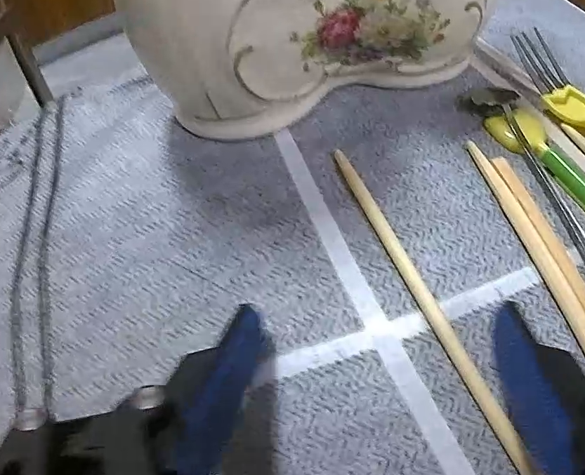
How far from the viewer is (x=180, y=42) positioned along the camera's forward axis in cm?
13.9

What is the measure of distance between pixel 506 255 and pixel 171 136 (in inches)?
6.06

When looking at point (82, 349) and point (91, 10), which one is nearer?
point (82, 349)

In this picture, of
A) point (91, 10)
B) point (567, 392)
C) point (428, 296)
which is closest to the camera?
point (567, 392)

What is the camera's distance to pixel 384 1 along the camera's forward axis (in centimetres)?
14.8

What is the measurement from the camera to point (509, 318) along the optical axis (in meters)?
0.100

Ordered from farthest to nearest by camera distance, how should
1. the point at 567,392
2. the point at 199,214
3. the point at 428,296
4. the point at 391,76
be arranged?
1. the point at 391,76
2. the point at 199,214
3. the point at 428,296
4. the point at 567,392

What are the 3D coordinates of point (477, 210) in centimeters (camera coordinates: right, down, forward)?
(6.7, -1.0, 14.7)

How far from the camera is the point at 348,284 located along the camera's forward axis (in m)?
0.138

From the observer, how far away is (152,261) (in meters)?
0.155

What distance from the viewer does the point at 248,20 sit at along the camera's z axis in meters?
0.133

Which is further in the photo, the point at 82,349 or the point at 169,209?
the point at 169,209

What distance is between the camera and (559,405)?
67 millimetres

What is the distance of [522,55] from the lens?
20.1cm

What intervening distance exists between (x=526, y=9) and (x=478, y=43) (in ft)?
0.230

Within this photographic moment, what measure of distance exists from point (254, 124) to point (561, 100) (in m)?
0.144

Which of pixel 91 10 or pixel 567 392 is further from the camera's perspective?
pixel 91 10

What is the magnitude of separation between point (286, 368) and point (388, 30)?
0.135 metres

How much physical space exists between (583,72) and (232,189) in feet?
0.650

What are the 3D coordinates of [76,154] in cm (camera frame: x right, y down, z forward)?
(-11.3, -3.9, 20.0)

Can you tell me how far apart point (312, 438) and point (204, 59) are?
5.04 inches

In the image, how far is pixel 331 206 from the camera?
0.519ft

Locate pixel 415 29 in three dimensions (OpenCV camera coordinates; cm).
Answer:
(4.8, -8.6, 15.8)
